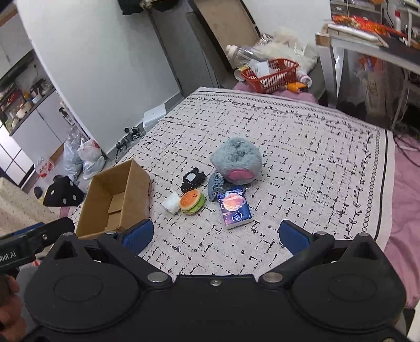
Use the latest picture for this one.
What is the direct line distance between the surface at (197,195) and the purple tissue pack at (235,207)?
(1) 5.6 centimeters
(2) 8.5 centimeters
(2) 8.5 centimeters
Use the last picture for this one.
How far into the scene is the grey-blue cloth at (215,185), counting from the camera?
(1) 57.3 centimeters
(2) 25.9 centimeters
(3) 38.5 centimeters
(3) 38.5 centimeters
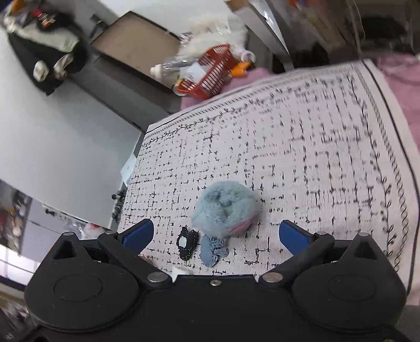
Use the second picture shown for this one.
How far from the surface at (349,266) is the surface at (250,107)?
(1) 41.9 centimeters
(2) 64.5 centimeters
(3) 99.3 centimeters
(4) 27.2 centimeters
(1) 41.9 centimeters
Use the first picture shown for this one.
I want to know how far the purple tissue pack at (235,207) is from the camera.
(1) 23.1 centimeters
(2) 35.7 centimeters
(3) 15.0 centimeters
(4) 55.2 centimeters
(2) 35.7 centimeters
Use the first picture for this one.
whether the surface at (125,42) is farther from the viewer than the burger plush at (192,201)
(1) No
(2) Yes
(2) Yes
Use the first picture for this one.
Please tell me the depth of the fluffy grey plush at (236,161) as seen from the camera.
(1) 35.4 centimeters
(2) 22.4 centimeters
(1) 35.4 centimeters
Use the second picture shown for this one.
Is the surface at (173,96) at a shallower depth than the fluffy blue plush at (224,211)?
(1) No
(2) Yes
(1) No
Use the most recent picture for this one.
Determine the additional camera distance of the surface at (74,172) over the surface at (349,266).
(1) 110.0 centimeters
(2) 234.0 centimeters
(1) 110.0 centimeters
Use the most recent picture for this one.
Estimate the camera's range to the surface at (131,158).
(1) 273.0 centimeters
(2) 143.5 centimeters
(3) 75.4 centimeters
(2) 143.5 centimeters
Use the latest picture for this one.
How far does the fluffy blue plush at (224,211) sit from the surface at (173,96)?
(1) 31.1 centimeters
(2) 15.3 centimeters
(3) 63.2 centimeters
(3) 63.2 centimeters
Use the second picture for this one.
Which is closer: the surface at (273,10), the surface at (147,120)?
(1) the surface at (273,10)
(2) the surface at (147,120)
(1) the surface at (273,10)
